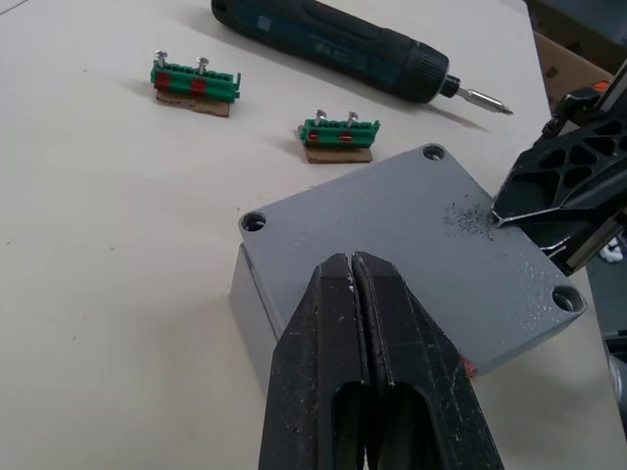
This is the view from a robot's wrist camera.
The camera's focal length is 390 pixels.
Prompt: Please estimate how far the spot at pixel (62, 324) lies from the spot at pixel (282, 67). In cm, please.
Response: 20.1cm

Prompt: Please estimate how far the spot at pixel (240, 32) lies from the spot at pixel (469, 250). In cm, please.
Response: 22.2cm

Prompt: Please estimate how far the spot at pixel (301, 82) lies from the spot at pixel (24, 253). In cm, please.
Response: 18.4cm

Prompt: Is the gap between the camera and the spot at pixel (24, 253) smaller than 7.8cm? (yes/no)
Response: no

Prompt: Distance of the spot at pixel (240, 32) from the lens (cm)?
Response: 25.5cm

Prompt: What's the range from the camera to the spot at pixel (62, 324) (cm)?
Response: 13.1cm

